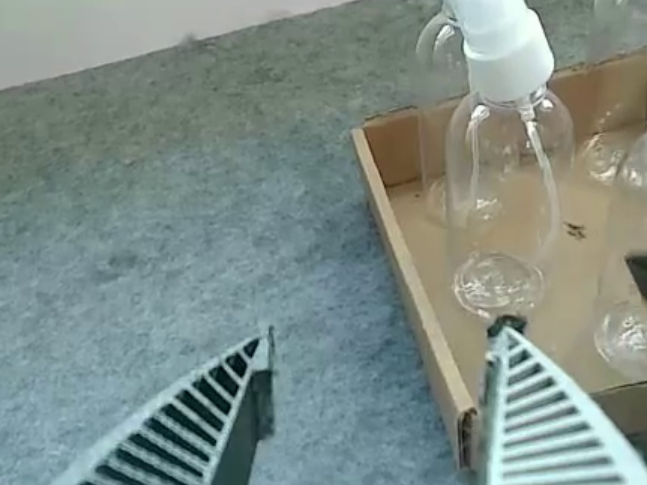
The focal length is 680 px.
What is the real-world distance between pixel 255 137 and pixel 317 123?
0.04 meters

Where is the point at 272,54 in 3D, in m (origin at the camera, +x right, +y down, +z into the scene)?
(-0.033, -0.123, 0.443)

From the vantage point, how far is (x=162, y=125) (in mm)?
410

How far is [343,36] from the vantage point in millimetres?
445

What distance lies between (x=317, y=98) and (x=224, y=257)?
0.13 meters

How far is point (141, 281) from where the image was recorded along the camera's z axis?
0.33 metres

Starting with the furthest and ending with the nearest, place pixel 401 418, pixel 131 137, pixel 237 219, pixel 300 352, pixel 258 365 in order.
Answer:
pixel 131 137 > pixel 237 219 > pixel 300 352 > pixel 401 418 > pixel 258 365

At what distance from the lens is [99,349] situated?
301mm

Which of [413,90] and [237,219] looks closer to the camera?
[237,219]

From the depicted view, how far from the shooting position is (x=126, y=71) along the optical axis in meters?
0.46

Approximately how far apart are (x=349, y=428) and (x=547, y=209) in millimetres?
108

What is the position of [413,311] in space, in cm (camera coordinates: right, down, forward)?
(3.2, 2.5, 24.6)

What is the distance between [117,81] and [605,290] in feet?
1.11

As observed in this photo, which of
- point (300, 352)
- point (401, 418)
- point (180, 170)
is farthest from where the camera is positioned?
point (180, 170)

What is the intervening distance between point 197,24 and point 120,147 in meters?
0.12

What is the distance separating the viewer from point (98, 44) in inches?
18.25

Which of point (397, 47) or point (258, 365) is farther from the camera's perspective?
point (397, 47)

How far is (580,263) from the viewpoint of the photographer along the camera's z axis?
0.29m

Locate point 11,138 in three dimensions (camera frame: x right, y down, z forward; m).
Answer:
(-0.200, -0.066, 0.427)

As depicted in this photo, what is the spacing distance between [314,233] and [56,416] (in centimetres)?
14.1

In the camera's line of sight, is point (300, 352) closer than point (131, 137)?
Yes

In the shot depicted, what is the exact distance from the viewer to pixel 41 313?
32.2 cm

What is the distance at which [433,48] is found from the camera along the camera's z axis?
10.20 inches
